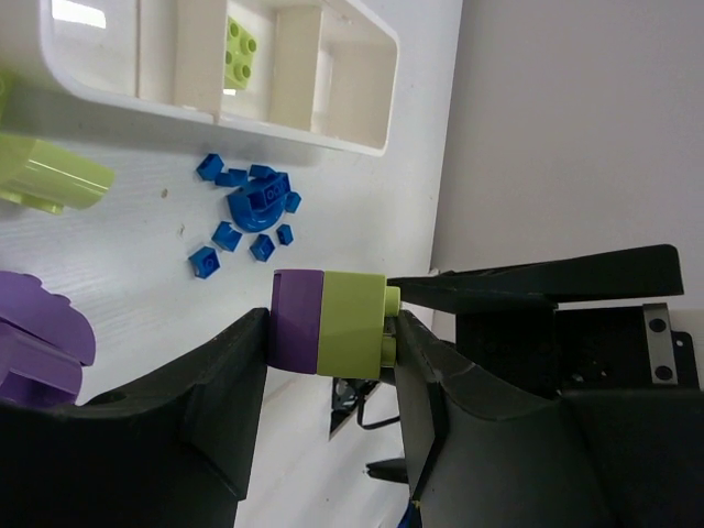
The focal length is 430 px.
### Which way should someone move the lime-green brick at pixel x=240, y=48 so it appears centred left-to-right in the photo, with the camera unchanged?
right

### If the robot picked up the purple block at pixel x=297, y=297, which horizontal direction would it need to carry it to reach the white tray at pixel x=135, y=55?
left

### To bring the lime-green brick at pixel x=240, y=48 over to the purple block at pixel x=297, y=297, does the robot need to move it down or up in the image?
down

### quick depth q: does the purple block at pixel x=297, y=297 need to go farther from the cam or closer to the cam to get to the lime-green brick at pixel x=240, y=48?
farther

